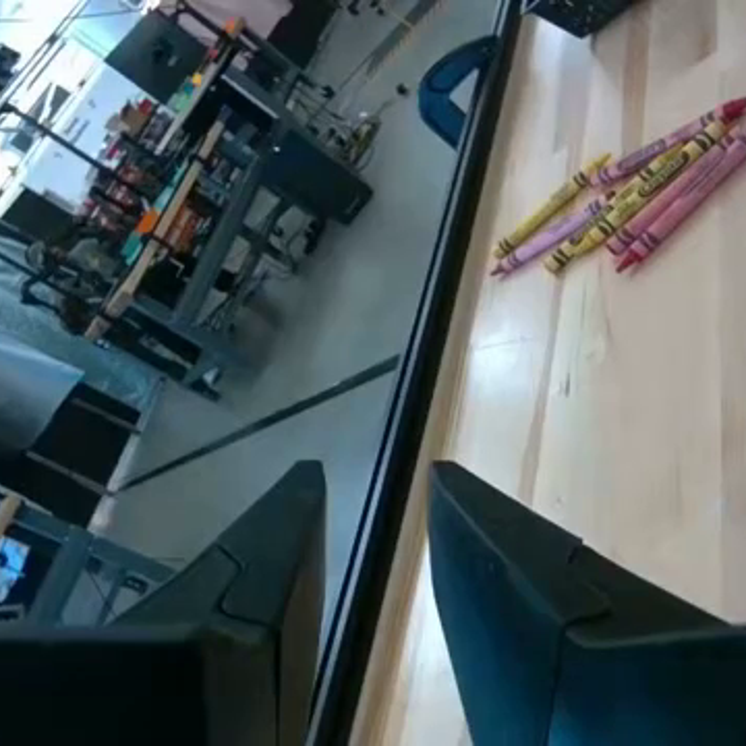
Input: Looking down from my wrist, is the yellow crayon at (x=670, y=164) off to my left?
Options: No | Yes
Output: No
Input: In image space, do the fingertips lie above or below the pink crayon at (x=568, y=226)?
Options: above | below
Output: below
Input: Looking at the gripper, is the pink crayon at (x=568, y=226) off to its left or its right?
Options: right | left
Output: right
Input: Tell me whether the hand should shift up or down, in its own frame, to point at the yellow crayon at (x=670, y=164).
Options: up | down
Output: up
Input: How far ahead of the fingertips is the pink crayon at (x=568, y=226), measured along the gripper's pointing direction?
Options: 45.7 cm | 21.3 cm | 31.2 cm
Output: 31.2 cm
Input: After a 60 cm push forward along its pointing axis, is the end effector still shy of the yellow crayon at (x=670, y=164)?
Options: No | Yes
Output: No
